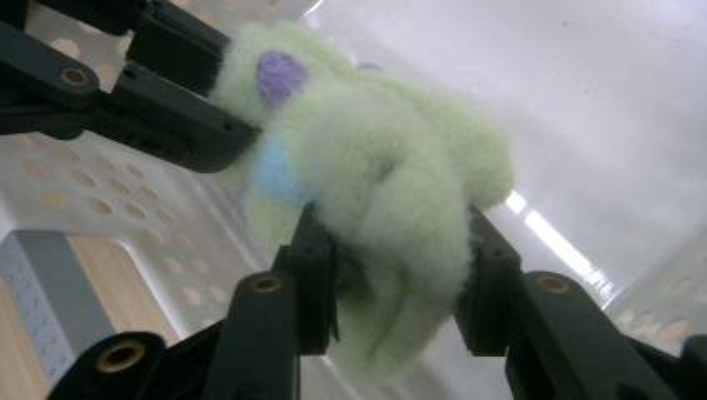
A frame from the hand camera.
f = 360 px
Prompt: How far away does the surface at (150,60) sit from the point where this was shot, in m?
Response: 0.122 m

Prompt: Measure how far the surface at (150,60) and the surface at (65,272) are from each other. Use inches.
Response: 2.8 in

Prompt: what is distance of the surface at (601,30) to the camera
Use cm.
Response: 15.5 cm

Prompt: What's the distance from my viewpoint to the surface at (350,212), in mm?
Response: 79 mm

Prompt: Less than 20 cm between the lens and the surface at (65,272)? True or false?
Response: true

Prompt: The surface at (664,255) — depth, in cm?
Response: 13.2 cm

